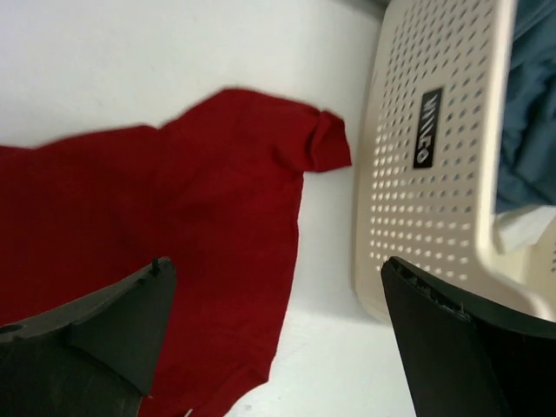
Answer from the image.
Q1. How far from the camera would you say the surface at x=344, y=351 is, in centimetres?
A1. about 34.3 cm

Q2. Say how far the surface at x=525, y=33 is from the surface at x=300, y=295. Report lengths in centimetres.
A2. about 28.0 cm

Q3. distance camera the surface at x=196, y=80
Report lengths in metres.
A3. about 0.294 m

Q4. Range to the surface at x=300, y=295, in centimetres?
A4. about 32.7 cm

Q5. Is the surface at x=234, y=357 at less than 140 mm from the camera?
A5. nope

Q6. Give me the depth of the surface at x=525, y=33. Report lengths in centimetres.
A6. about 25.4 cm

